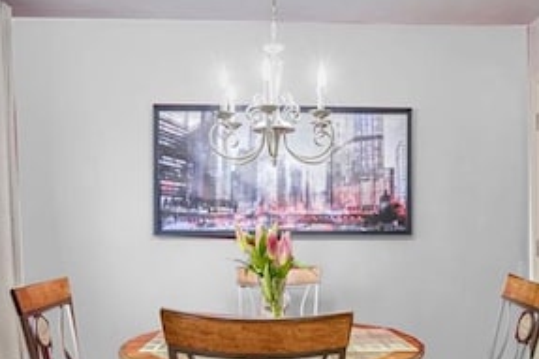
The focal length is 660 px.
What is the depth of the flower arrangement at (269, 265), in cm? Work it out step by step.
Endpoints: (260, 223), (277, 317)
Physical span ≈ 35.2 cm
Span in the image = sqrt((277 - 260)^2 + (317 - 223)^2) = 96 px
Distance from the camera = focal length * physical span / span in the image = 660 * 35.2 / 96 = 242.0 cm
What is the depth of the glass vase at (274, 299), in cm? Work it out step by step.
Endpoints: (272, 276), (274, 318)
Physical span ≈ 15.9 cm
Span in the image = sqrt((274 - 272)^2 + (318 - 276)^2) = 42 px
Distance from the camera = focal length * physical span / span in the image = 660 * 15.9 / 42 = 249.9 cm
